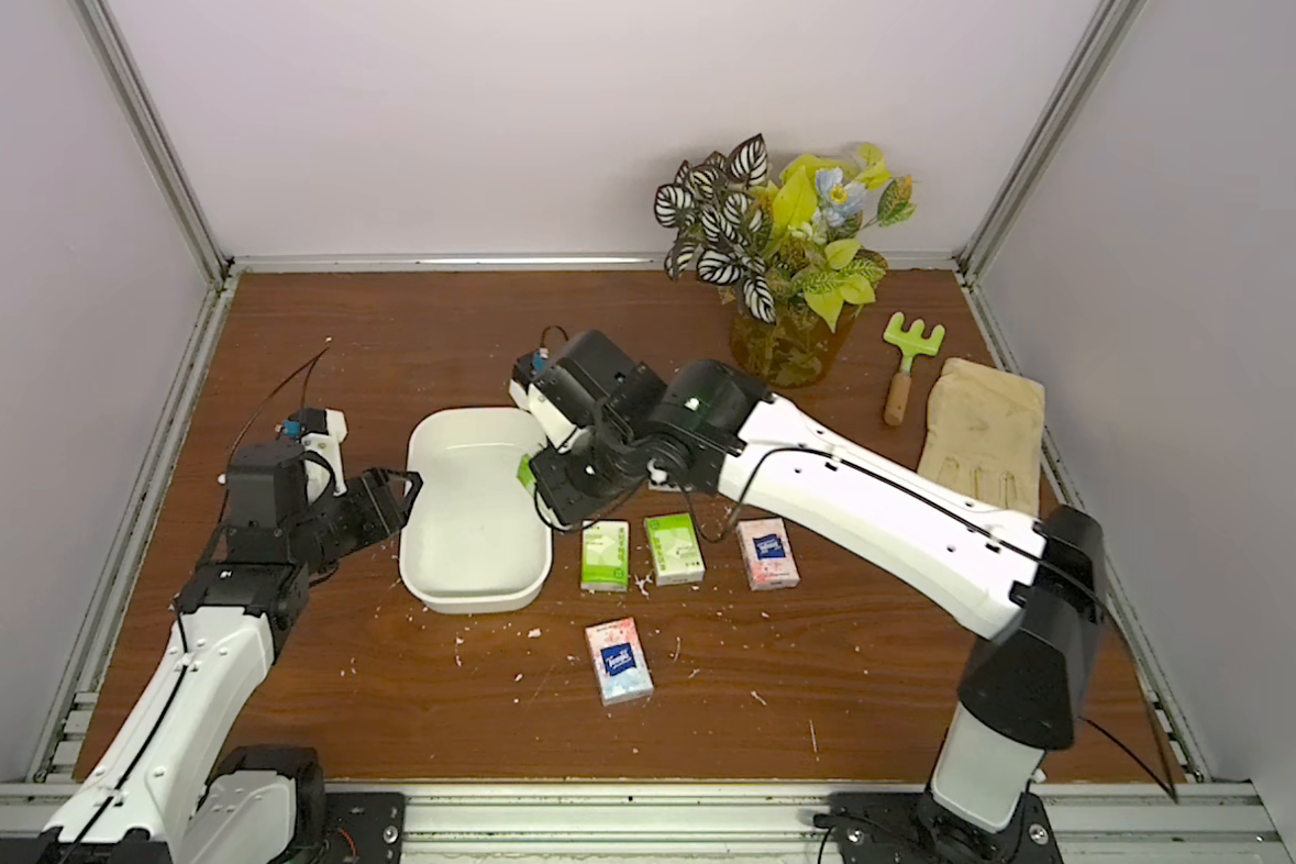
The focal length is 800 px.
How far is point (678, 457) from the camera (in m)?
0.52
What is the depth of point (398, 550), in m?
0.87
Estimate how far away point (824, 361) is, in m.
1.10
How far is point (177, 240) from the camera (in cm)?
119.1
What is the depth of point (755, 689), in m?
0.84
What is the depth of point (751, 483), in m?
0.51
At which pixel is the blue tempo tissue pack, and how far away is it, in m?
(622, 667), 0.825 m
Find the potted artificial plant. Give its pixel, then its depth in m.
(790, 257), 0.932 m
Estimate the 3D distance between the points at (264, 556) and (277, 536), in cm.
2.1
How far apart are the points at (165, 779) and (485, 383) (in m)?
0.69
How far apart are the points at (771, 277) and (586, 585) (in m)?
0.40
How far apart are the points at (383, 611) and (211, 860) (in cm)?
37.1
